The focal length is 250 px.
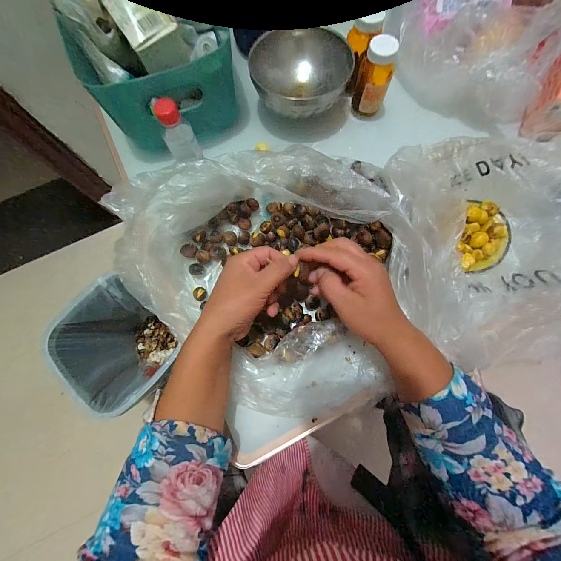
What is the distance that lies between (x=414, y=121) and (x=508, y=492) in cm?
53.7

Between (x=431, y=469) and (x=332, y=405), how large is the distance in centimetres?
11.0

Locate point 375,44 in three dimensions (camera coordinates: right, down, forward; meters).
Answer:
(0.128, -0.321, 0.346)

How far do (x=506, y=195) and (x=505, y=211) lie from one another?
2.2cm

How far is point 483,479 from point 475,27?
55.7cm

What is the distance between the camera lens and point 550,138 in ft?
1.285

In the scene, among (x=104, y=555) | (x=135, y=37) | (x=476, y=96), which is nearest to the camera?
(x=104, y=555)

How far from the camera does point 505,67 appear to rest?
346 millimetres

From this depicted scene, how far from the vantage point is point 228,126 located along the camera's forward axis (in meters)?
0.426

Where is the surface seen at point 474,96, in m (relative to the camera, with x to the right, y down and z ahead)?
(0.294, -0.279, 0.386)

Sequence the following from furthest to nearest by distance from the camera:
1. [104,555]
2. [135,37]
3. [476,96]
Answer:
[476,96]
[135,37]
[104,555]

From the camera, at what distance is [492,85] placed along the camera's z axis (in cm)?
36.5

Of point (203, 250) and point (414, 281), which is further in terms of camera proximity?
point (203, 250)

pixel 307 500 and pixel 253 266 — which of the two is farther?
pixel 307 500

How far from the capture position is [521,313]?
12.68 inches

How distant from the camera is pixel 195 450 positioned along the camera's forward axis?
0.232 m

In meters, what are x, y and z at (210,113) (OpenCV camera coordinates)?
(-0.109, -0.260, 0.396)

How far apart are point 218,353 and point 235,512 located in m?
0.212

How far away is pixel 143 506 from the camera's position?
0.708 ft

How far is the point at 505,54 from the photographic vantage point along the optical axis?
340 mm

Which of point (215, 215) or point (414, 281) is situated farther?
point (215, 215)

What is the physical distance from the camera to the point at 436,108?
0.433m

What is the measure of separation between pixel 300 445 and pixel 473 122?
1.977ft
